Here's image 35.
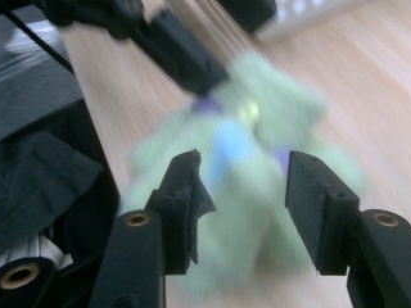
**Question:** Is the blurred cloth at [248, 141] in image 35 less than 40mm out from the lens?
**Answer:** no

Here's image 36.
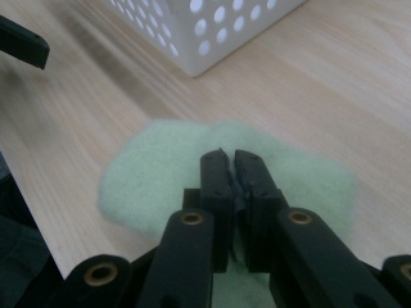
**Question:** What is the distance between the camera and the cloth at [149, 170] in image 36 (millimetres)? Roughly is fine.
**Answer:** ~165mm

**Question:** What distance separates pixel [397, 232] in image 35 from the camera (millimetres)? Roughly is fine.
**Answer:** ~60mm

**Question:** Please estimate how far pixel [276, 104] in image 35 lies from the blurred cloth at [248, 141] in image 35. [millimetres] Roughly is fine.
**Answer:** ~26mm

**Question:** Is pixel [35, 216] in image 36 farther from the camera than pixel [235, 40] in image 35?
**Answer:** no

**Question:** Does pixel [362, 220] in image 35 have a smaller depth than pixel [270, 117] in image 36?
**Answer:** yes

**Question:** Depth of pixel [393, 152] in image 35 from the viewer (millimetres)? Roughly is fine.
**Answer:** ~157mm

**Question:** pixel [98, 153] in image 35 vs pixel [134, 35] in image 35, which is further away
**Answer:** pixel [98, 153] in image 35

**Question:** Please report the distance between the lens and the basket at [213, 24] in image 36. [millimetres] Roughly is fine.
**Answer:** ~172mm

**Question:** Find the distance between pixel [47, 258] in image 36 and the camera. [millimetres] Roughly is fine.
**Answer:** ~238mm

